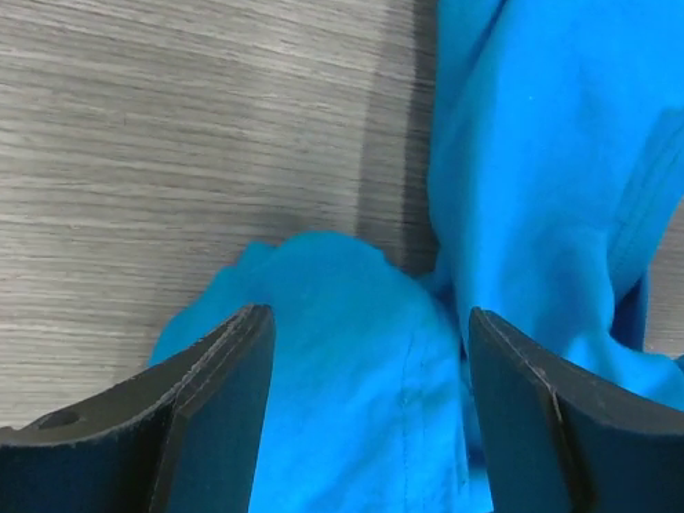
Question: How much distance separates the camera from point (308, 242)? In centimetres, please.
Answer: 17.9

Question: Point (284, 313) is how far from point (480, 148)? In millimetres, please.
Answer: 78

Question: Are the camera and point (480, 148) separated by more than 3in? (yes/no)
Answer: yes

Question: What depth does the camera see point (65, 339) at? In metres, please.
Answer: 0.188

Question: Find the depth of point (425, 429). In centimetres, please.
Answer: 17.0

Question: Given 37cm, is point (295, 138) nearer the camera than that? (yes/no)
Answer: yes

